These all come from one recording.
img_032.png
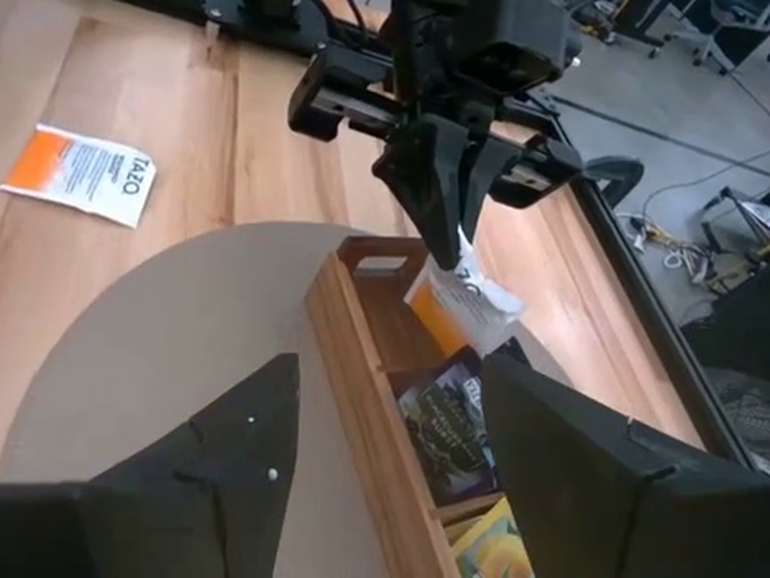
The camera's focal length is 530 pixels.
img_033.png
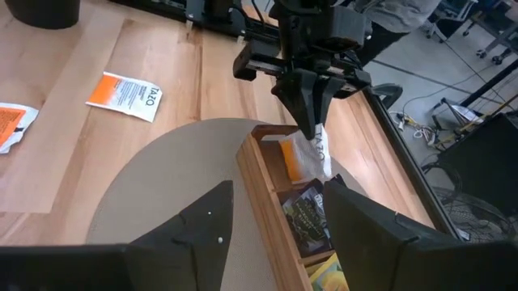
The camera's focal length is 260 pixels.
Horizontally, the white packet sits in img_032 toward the left.
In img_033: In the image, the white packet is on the left.
